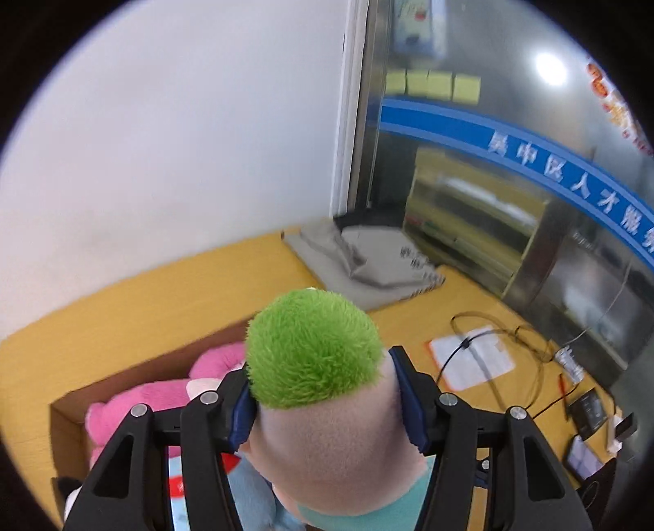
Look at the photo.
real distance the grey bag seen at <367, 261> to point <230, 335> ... 31.6 centimeters
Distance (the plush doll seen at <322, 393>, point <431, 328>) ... 46.0 centimeters
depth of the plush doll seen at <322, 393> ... 7.1 centimeters
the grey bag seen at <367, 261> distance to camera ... 52.6 centimeters
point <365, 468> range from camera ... 6.7 centimeters
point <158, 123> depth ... 38.6 centimeters
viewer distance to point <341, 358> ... 7.8 centimeters
